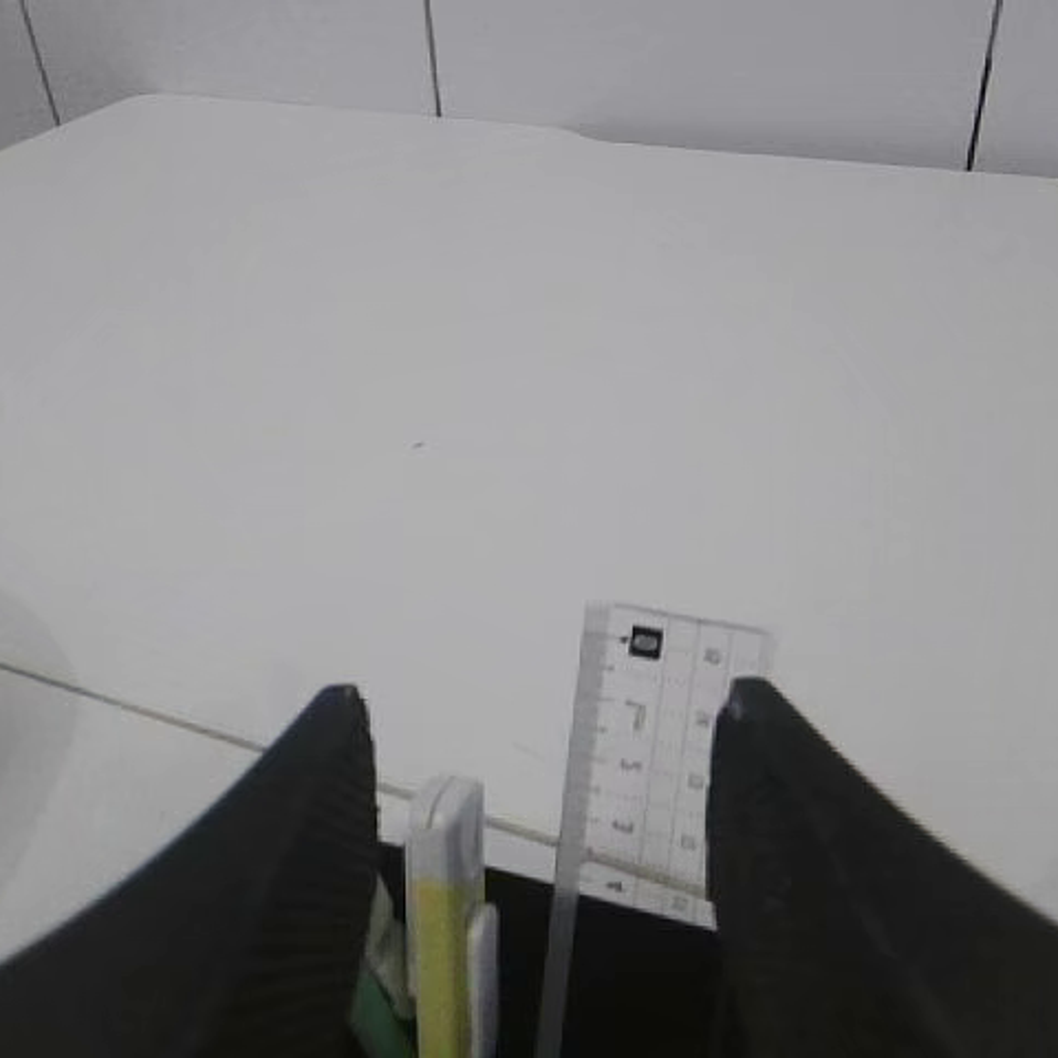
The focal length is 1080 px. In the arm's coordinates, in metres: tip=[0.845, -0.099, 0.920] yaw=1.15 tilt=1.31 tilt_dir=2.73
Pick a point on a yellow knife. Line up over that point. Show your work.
Yellow knife: pixel (439, 884)
Spot straight below the gripper: (558, 1046)
Offset right in the picture ~ -0.017 m
Offset up in the picture ~ 0.012 m
Picture right, in the arm's axes = (cos(yaw), sin(yaw)) = (cos(1.15), sin(1.15)) = (0.408, 0.913)
Picture up, in the arm's axes = (-sin(yaw), cos(yaw)) = (-0.913, 0.408)
Move = offset right * picture right + offset up * picture up = -0.017 * (0.408, 0.913) + 0.012 * (-0.913, 0.408) = (-0.018, -0.011) m
Goal = tip + move = (0.845, -0.099) + (-0.018, -0.011) = (0.827, -0.110) m
Length of the move = sqrt((-0.018)**2 + (-0.011)**2) = 0.021 m
Lined up before the move (within 0.02 m)? 0.021 >= 0.02, so no
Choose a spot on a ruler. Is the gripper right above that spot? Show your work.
Ruler: pixel (653, 761)
Spot straight below the gripper: (558, 1046)
Offset right in the picture ~ 0.016 m
Offset up in the picture ~ 0.025 m
Picture right, in the arm's axes = (cos(yaw), sin(yaw)) = (cos(1.15), sin(1.15)) = (0.408, 0.913)
Picture up, in the arm's axes = (-sin(yaw), cos(yaw)) = (-0.913, 0.408)
Move = offset right * picture right + offset up * picture up = 0.016 * (0.408, 0.913) + 0.025 * (-0.913, 0.408) = (-0.016, 0.025) m
Goal = tip + move = (0.845, -0.099) + (-0.016, 0.025) = (0.829, -0.074) m
Length of the move = sqrt((-0.016)**2 + 0.025**2) = 0.030 m
Lined up (within 0.02 m)? 0.030 >= 0.02, so no
